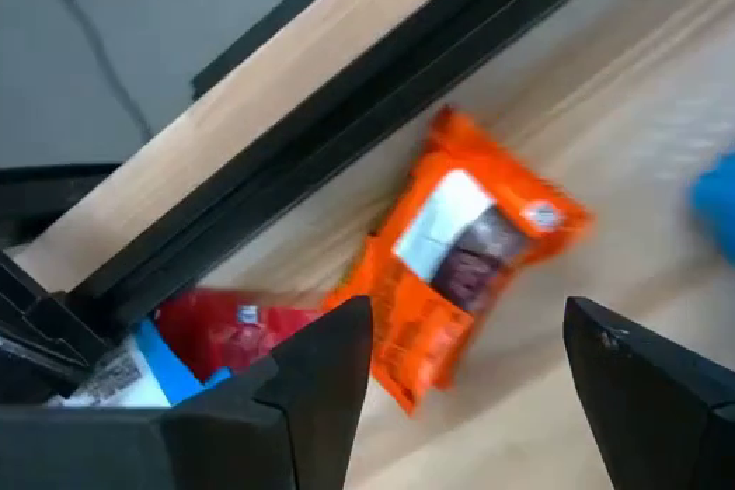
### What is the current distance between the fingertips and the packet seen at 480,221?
Straight-line range from the fingertips to the packet seen at 480,221: 2.6 cm.

